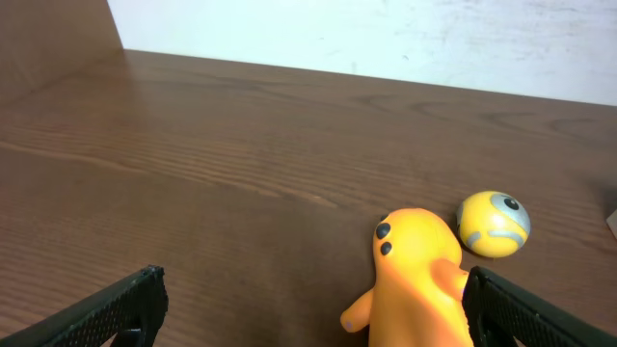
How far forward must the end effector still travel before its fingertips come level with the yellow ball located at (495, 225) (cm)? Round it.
14 centimeters.
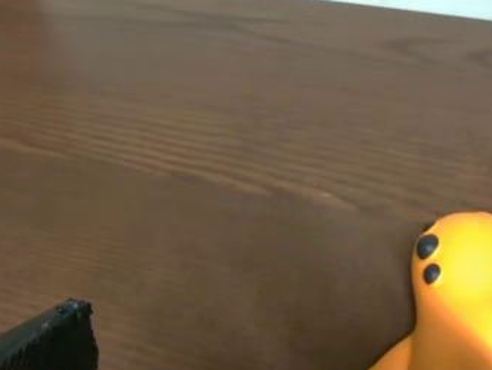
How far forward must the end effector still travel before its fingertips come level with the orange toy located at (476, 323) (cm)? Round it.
8 centimeters.
